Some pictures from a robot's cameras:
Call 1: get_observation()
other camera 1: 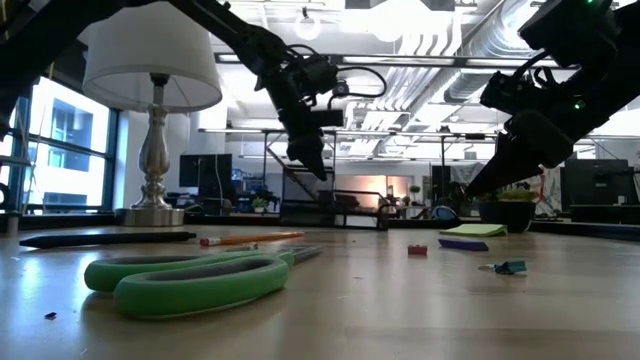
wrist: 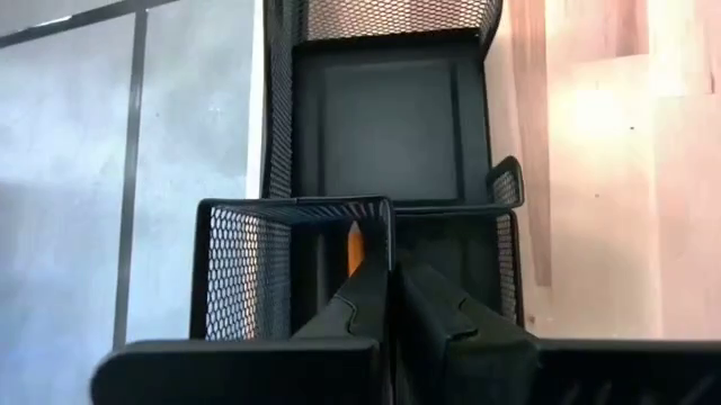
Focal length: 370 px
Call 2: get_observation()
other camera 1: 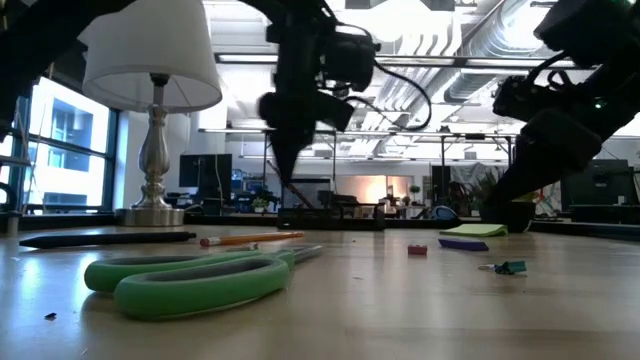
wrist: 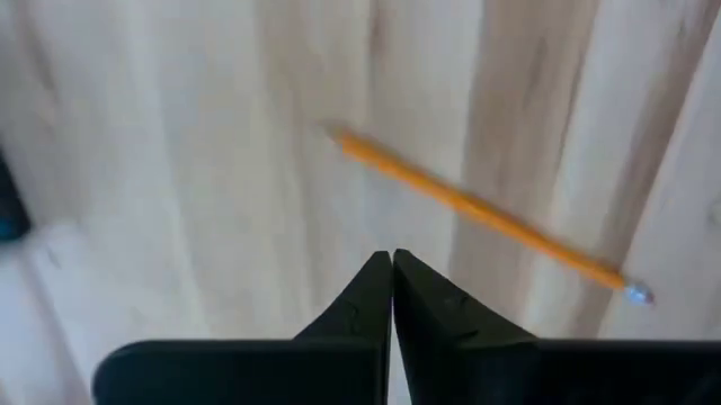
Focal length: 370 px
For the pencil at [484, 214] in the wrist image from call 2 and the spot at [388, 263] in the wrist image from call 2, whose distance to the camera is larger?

The pencil at [484, 214] in the wrist image from call 2.

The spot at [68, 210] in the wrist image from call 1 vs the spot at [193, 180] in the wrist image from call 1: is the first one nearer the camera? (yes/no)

No.

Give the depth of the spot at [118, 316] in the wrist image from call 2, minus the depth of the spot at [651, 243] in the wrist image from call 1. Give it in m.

0.05 meters.

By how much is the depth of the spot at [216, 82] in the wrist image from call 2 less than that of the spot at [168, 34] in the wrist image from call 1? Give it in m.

1.32 meters.

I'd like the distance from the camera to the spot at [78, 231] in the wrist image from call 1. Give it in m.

1.57 meters.

